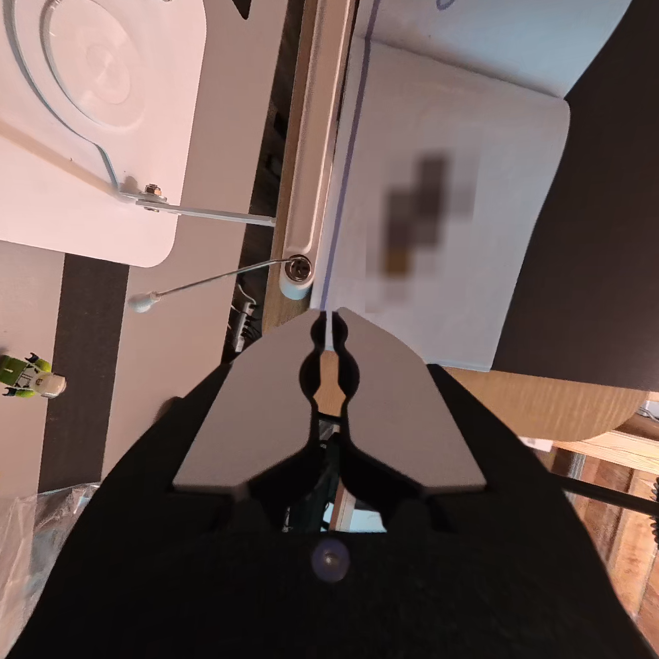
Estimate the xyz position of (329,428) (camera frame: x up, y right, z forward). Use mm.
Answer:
(-858, -8, 2791)

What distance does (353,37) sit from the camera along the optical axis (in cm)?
12.9

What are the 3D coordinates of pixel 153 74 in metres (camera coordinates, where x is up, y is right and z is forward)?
(0.183, -0.127, 0.234)

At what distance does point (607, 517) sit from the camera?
3.54 m

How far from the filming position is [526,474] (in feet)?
0.21

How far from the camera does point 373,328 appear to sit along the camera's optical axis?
112 millimetres

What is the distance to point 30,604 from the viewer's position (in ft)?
0.76

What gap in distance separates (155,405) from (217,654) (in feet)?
1.04

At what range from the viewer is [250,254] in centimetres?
47.6

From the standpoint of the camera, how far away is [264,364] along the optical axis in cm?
9.6

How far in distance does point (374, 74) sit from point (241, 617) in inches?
6.72

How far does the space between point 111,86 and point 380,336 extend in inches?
9.38

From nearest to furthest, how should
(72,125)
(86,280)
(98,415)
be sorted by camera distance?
(72,125)
(86,280)
(98,415)

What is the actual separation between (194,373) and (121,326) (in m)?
0.12

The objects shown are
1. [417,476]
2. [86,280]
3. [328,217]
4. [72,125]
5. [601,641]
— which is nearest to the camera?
[601,641]

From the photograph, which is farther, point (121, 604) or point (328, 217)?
point (328, 217)

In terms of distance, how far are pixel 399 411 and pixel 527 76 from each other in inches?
6.35

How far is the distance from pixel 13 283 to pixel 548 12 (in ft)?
0.97

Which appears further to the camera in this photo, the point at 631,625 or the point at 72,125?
the point at 72,125

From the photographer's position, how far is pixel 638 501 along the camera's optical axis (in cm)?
110.0

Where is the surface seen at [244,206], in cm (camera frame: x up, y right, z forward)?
(14.4, -10.0, 38.1)

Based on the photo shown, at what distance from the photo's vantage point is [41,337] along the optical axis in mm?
207

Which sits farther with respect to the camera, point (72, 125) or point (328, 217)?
point (72, 125)
